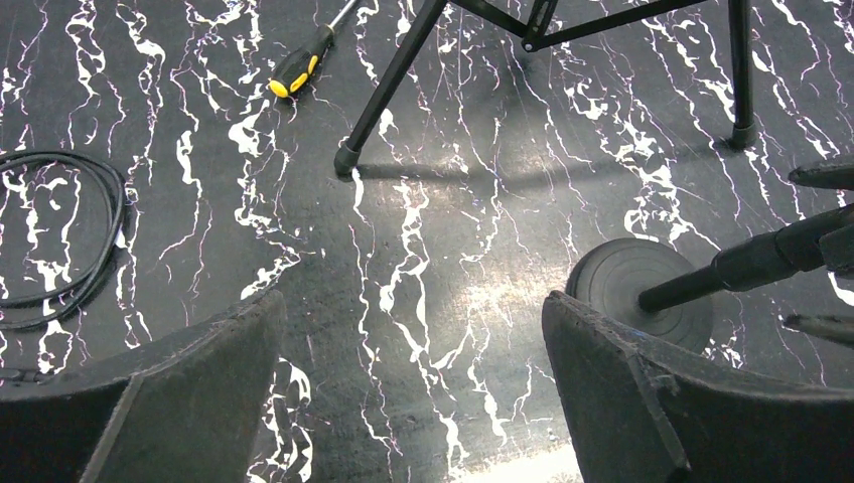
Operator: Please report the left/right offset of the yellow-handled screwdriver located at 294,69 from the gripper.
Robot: left 10.7 cm
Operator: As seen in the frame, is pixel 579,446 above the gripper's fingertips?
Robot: no
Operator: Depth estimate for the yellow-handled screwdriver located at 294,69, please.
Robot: 38.2 cm
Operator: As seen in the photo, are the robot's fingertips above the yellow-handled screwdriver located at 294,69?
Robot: no
